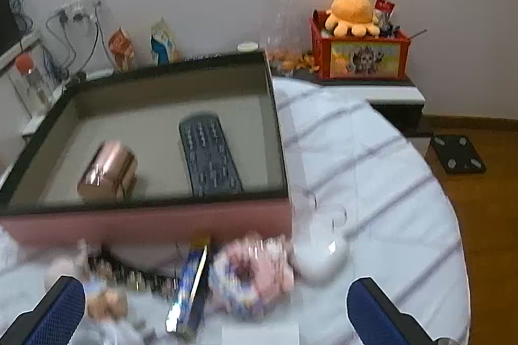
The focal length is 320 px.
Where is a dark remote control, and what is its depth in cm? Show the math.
Pixel: (212, 171)
Edges: (186, 159), (228, 150)
Span in pixels = sqrt((228 - 186)^2 + (159 - 150)^2) = 43 px
Physical span ≈ 4.1 cm
Distance from the camera = focal length * physical span / span in pixels = 320 * 4.1 / 43 = 30.5 cm
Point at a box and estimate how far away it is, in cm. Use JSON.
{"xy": [138, 107], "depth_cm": 41.4}
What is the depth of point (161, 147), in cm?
34.9
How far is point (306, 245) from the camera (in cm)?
22.0
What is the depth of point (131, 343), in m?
0.188
